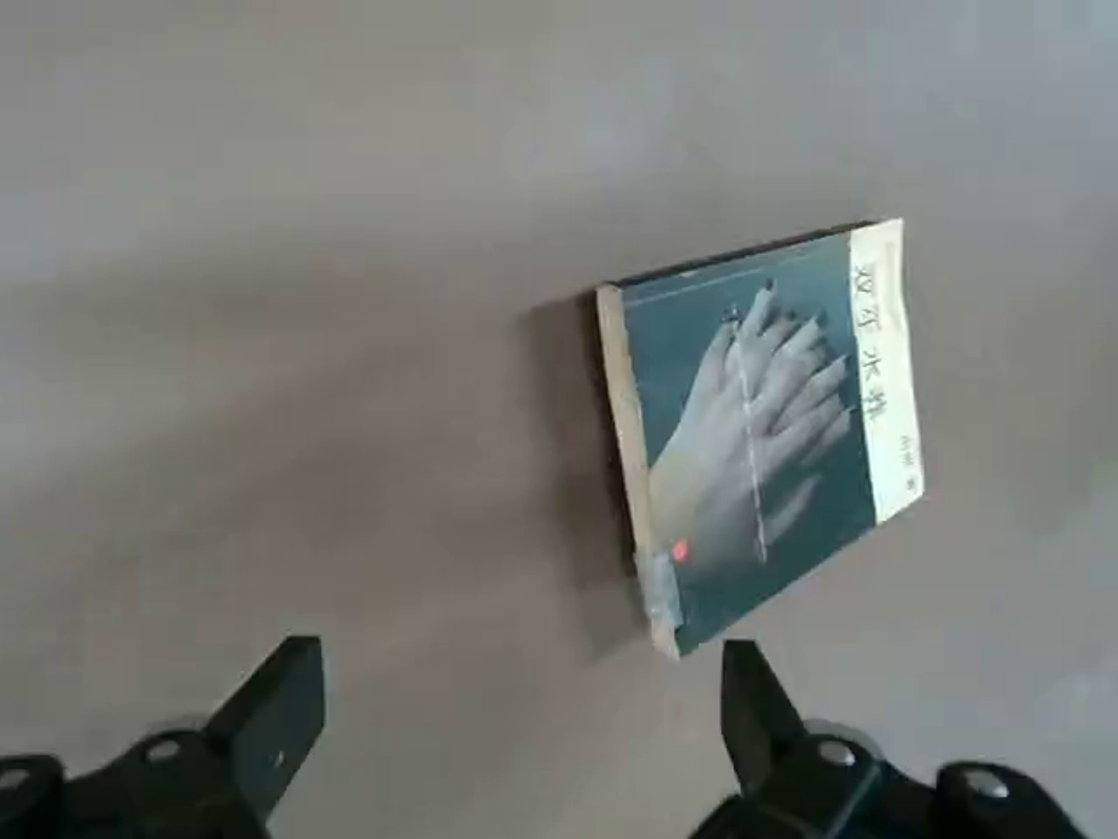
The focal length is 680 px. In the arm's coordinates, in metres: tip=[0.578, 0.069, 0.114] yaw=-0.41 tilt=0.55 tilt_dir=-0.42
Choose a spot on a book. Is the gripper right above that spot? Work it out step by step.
Book: at (759, 366)
Going straight down, the gripper lands at: (385, 530)
Gap right in the image ≈ 0.168 m
Gap up in the image ≈ 0.057 m
Image right, in the arm's axes = (cos(yaw), sin(yaw)) = (cos(-0.41), sin(-0.41)) = (0.917, -0.399)
Image up, in the arm's axes = (-sin(yaw), cos(yaw)) = (0.399, 0.917)
Move = gap right * image right + gap up * image up = 0.168 * (0.917, -0.399) + 0.057 * (0.399, 0.917) = (0.177, -0.015) m
Goal = tip + move = (0.578, 0.069) + (0.177, -0.015) = (0.755, 0.054) m
Length of the move = sqrt(0.177^2 + (-0.015)^2) = 0.178 m
Lined up (within 0.02 m)? 0.178 >= 0.02, so no
